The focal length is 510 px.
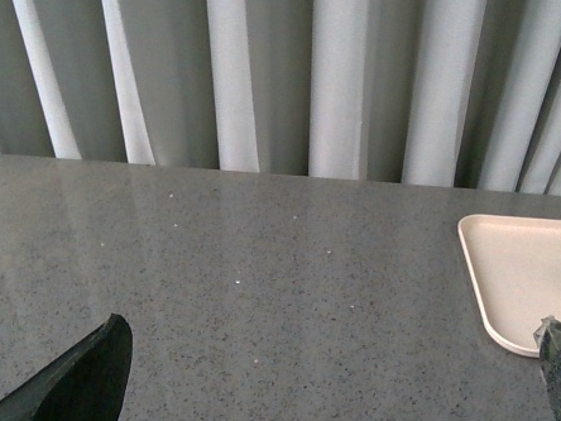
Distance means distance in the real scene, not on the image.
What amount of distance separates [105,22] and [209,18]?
0.140 metres

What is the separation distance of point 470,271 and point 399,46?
296 millimetres

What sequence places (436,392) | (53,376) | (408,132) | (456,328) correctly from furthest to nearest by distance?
(408,132) > (456,328) > (436,392) > (53,376)

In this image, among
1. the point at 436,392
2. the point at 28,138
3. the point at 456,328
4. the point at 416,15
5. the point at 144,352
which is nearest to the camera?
the point at 436,392

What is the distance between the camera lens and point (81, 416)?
79mm

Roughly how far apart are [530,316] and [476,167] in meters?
0.296

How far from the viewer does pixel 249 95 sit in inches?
25.68

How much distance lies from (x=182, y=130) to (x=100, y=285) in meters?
0.307

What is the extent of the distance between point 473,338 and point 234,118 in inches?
16.29

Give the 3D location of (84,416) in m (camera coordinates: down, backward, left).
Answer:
(0.033, -0.080, 0.032)

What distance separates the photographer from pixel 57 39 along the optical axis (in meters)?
0.654

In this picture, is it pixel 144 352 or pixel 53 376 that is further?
pixel 144 352

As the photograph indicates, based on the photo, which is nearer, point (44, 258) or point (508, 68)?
point (44, 258)

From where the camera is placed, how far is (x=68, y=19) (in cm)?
65.4

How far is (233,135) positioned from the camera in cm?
70.1

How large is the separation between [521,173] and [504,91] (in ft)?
0.401

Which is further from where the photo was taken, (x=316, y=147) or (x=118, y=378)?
(x=316, y=147)

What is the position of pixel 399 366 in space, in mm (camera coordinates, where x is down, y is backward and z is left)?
(126, -402, -97)

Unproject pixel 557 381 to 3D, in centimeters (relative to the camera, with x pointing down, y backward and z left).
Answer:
(3.2, -9.1, -5.2)

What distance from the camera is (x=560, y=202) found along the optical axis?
654mm

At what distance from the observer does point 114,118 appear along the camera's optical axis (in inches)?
29.06

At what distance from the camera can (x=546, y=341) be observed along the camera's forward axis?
0.098 metres

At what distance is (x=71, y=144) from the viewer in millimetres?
741
